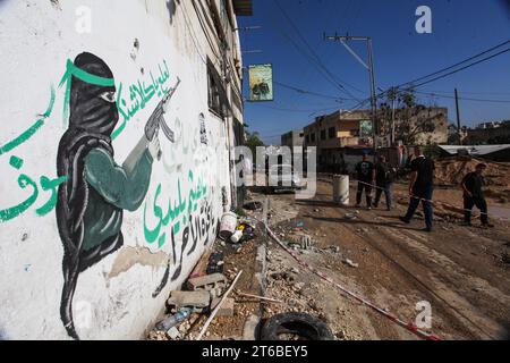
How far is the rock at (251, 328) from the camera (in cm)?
280.4
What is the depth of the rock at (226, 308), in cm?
297.7
